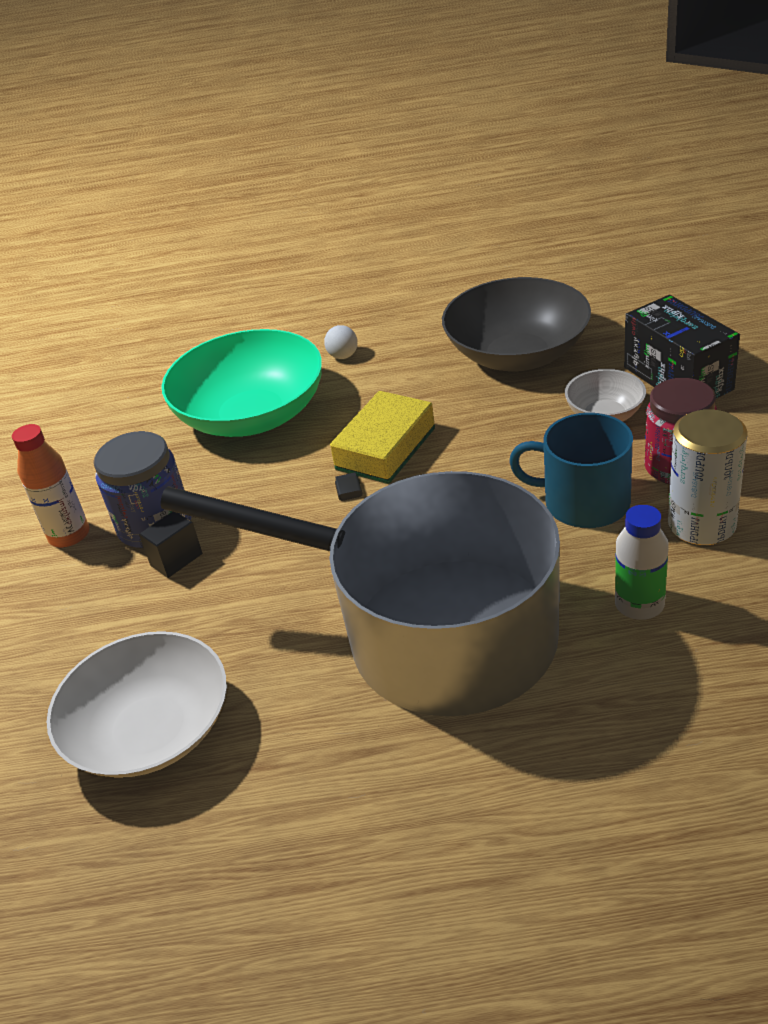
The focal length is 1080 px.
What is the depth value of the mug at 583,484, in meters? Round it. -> I'd estimate 1.1 metres.
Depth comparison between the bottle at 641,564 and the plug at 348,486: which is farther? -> The farther one is the plug.
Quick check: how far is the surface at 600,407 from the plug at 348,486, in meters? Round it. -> Around 0.3 metres.
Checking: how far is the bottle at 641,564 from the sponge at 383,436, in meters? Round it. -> ~0.4 metres
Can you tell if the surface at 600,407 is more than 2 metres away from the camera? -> Nope
